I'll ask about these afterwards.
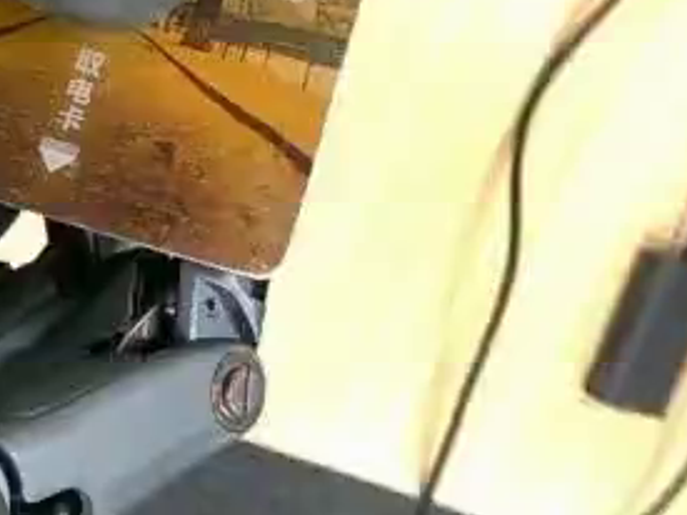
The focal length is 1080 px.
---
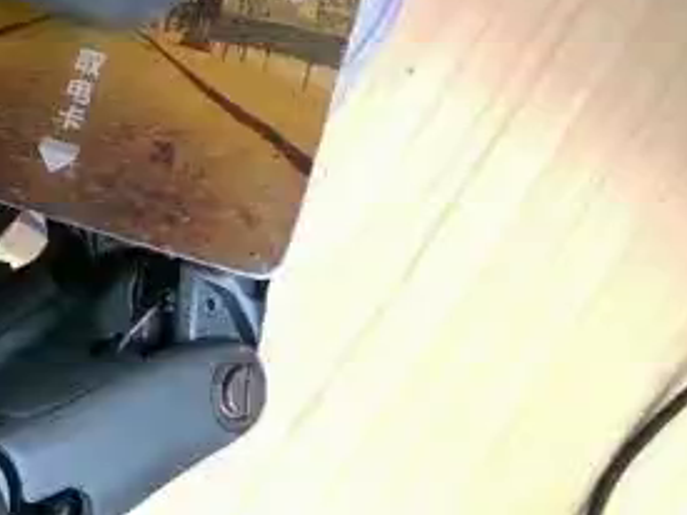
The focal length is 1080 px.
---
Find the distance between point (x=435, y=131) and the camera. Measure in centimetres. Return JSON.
{"result_cm": 29.8}
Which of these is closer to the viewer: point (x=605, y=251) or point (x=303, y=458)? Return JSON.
{"result": "point (x=303, y=458)"}
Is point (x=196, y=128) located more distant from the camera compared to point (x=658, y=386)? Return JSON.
{"result": false}
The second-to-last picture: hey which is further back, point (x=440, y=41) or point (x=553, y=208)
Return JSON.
{"result": "point (x=553, y=208)"}
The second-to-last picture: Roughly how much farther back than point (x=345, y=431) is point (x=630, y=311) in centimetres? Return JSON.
{"result_cm": 10.9}
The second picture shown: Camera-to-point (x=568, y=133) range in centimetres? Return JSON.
{"result_cm": 32.9}
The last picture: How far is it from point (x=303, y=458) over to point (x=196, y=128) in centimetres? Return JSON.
{"result_cm": 19.4}
